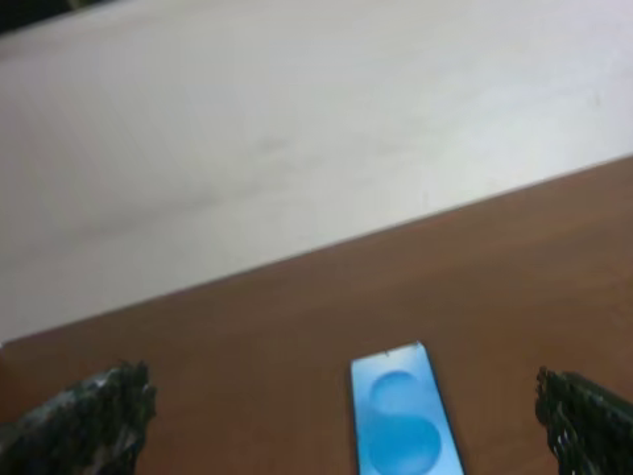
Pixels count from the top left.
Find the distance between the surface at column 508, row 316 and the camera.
406 millimeters
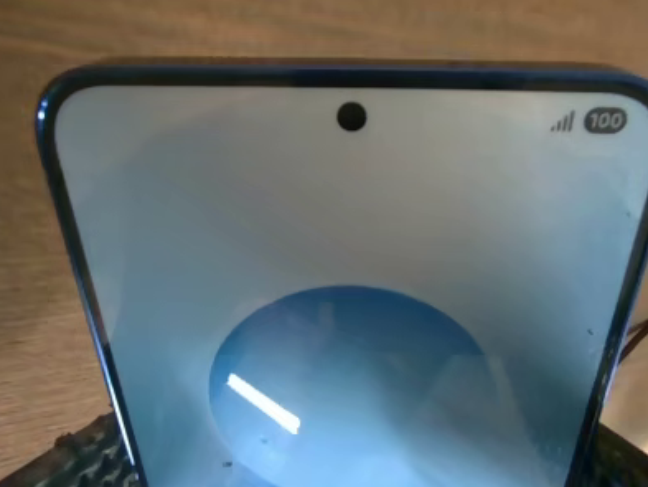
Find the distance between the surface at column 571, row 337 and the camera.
73 millimeters
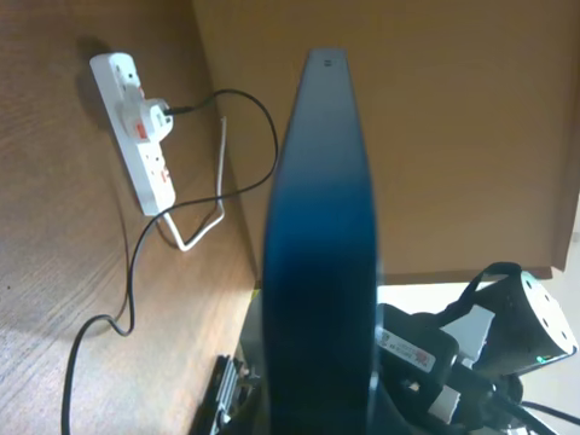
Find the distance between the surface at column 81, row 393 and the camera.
410 millimeters
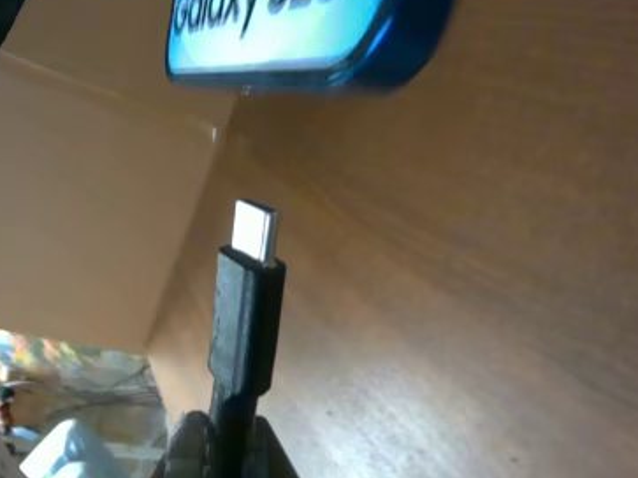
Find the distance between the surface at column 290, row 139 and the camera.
687 millimeters
